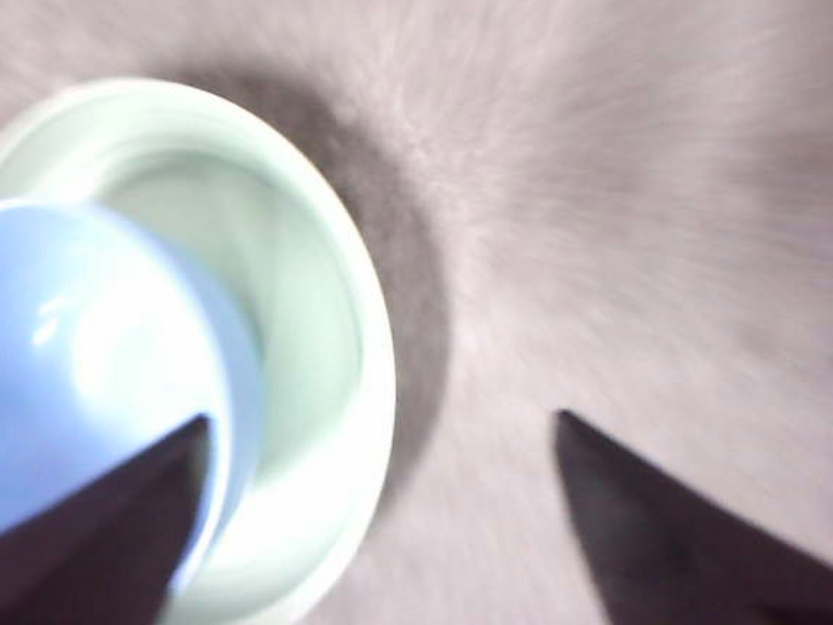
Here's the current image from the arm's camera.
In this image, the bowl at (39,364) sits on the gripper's left.
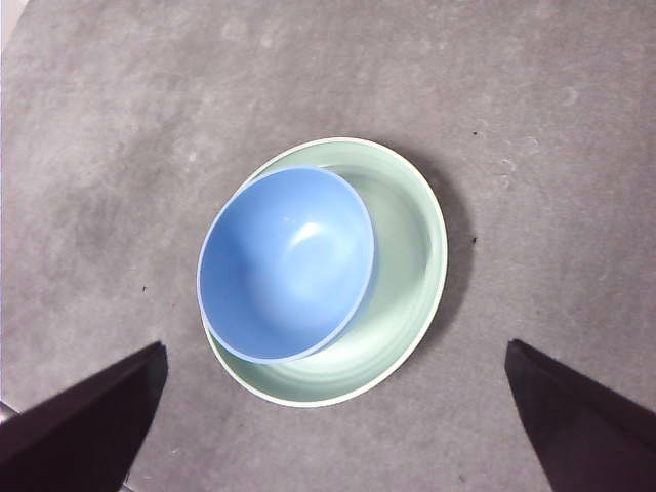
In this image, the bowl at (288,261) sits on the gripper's left.
